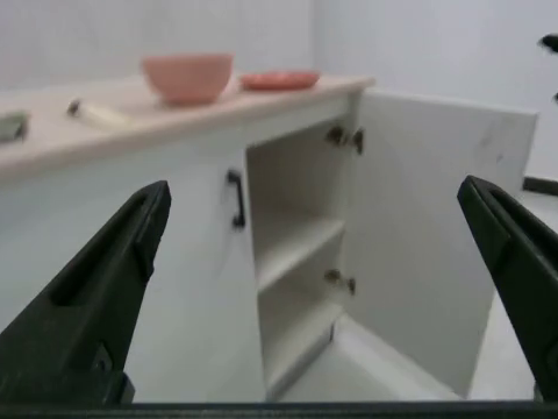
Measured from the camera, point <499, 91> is 1.951 m away.
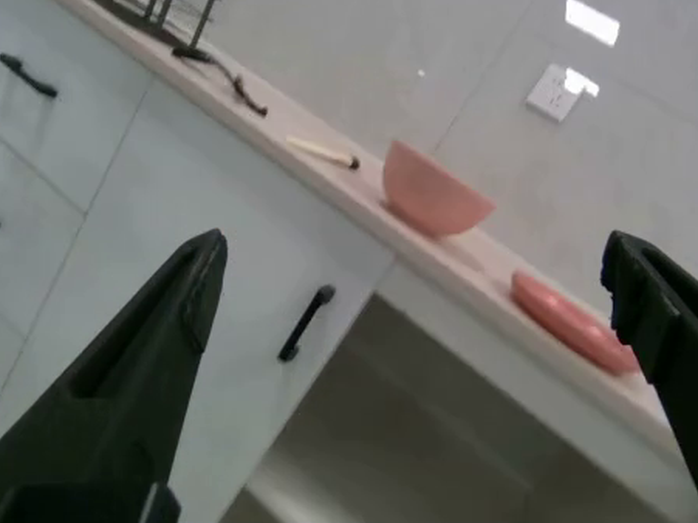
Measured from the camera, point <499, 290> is 0.531 m away.
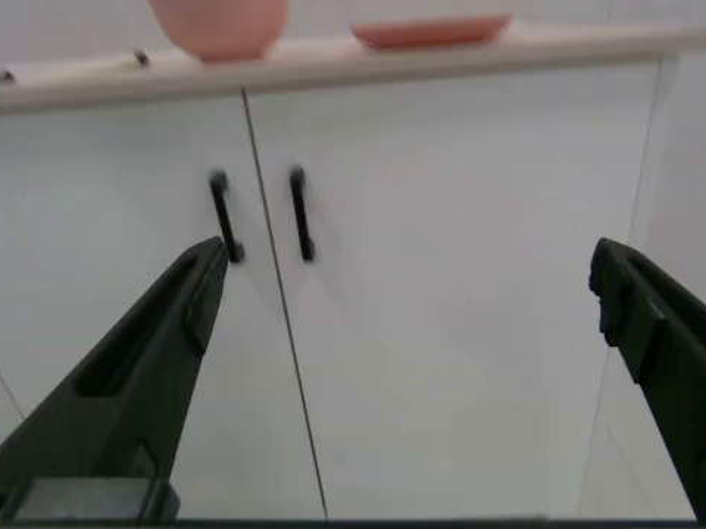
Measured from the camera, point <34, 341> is 0.601 m away.
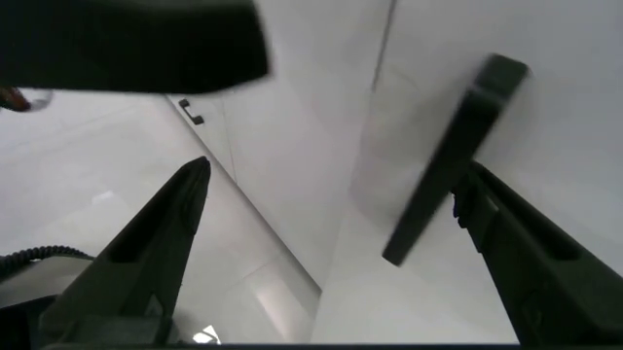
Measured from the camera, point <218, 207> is 0.849 m away.
